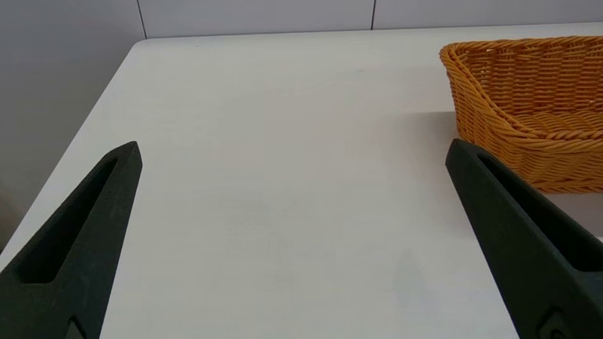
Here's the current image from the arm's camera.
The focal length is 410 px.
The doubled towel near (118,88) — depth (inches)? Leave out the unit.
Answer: can't see any doubled towel
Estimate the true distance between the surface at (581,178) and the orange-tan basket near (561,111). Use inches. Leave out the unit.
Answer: 7.0
